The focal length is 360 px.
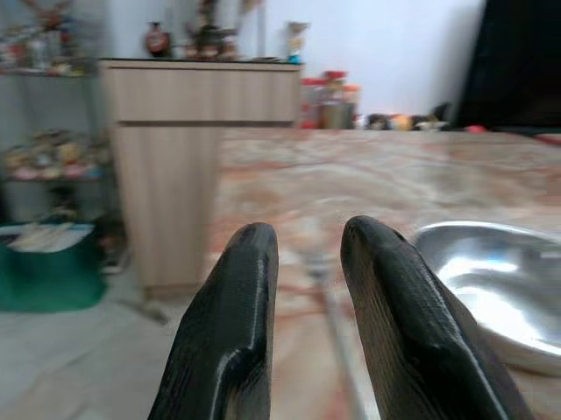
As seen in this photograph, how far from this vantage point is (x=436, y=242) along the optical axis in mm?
319

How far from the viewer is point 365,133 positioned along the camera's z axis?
947mm

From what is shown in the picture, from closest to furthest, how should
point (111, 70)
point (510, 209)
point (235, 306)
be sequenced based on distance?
point (235, 306)
point (510, 209)
point (111, 70)

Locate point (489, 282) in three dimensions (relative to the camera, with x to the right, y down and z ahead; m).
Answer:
(0.187, 0.065, 0.317)

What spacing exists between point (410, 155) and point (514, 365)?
650 millimetres

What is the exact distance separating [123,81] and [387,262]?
43.36 inches

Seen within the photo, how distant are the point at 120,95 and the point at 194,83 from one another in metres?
0.21

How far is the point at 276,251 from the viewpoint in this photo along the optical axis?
0.09 metres

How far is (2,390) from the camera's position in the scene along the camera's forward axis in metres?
0.98

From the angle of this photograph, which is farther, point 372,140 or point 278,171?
point 372,140

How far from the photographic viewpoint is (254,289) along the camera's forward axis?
65mm

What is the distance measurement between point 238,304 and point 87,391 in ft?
3.86

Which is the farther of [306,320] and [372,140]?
[372,140]

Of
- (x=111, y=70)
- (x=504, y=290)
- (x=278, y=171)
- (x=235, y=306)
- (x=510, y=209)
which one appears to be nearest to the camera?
(x=235, y=306)

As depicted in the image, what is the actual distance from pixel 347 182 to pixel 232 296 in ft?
1.76

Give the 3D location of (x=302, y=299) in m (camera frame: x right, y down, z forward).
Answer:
(0.017, 0.075, 0.296)

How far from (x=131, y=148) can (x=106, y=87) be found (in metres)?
0.18

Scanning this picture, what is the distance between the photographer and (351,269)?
0.10 meters

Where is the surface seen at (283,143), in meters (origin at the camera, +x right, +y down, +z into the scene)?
(0.002, -0.162, 0.845)

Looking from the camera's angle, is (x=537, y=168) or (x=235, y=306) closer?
(x=235, y=306)

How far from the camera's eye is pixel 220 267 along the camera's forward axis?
0.242 ft

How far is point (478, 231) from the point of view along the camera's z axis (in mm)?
329

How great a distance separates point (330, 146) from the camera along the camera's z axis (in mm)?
841
